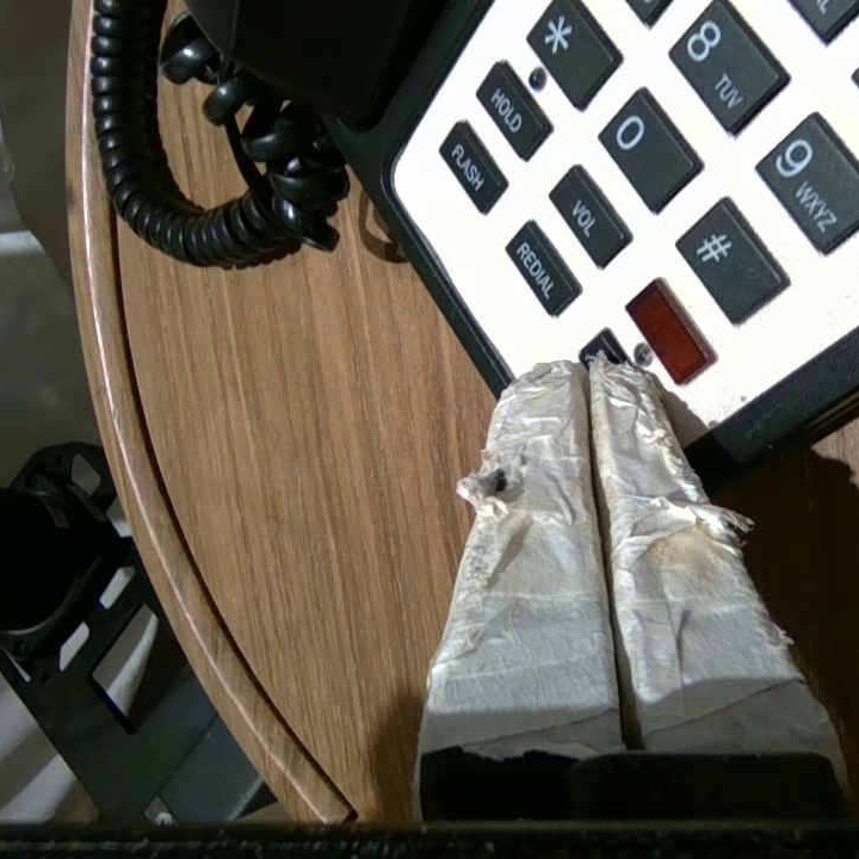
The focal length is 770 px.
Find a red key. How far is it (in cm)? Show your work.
Position in the image: (669, 329)
Edge pixels: (643, 291), (698, 374)
Size in the image = sqrt((698 - 643)^2 + (374 - 291)^2) = 100 px
True size: about 1.5 cm
Distance from the camera = focal length * true size / size in the image = 770 * 1.5 / 100 = 11.6 cm
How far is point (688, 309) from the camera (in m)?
0.11
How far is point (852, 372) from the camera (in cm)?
9.9
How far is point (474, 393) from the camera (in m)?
0.18
